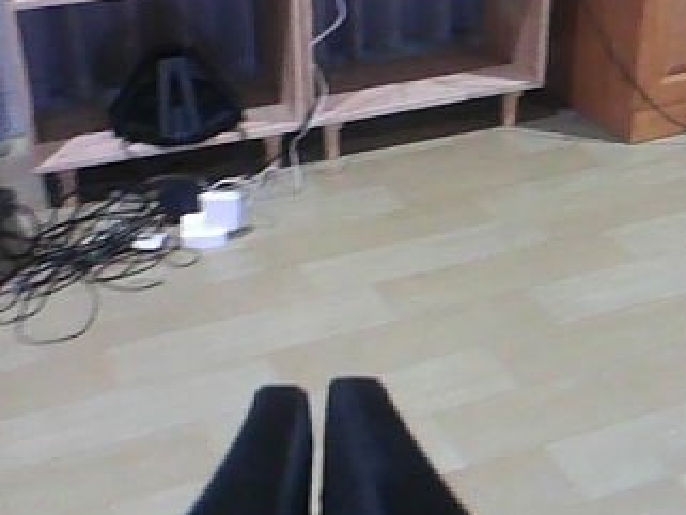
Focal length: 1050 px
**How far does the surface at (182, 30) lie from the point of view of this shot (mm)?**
2399 mm

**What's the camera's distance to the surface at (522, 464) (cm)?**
148.5 cm

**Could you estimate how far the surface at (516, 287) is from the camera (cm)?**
188.1 cm

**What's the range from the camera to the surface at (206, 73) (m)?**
2.186 m

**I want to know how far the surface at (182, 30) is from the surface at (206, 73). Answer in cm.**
26.6 cm

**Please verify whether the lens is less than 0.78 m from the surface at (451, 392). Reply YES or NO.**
NO

